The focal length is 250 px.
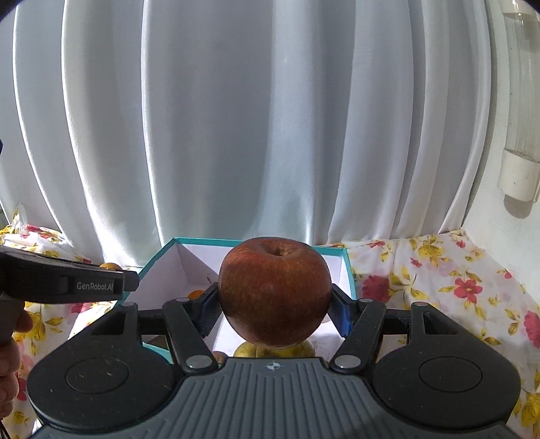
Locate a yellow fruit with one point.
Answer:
(248, 349)

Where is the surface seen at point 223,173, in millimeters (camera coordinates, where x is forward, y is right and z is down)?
(431, -87, -96)

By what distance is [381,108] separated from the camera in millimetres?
376

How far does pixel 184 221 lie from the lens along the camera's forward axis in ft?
1.51

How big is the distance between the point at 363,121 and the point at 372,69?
0.10 metres

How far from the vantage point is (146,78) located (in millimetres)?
298

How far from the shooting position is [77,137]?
1.063 feet

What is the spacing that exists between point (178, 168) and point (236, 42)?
0.766 feet

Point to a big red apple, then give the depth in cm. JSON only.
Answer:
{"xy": [274, 293], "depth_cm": 10.3}

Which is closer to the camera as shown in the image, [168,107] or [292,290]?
[292,290]

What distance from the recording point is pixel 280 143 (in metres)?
0.41

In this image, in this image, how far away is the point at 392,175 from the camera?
0.45m

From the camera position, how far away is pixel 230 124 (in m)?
0.39

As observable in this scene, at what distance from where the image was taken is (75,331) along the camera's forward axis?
1.108 feet

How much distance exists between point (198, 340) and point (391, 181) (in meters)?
0.48

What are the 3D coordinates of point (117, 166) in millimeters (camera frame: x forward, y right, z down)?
(385, -283, -111)

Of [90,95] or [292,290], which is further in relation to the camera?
[90,95]

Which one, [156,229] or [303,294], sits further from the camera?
[156,229]

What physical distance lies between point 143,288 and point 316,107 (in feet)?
1.28
